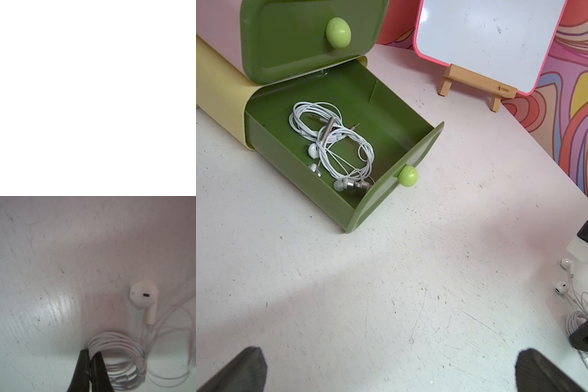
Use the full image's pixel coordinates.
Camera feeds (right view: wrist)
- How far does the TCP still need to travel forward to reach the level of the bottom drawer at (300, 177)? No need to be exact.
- 0.17 metres
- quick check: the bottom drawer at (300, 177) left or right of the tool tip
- left
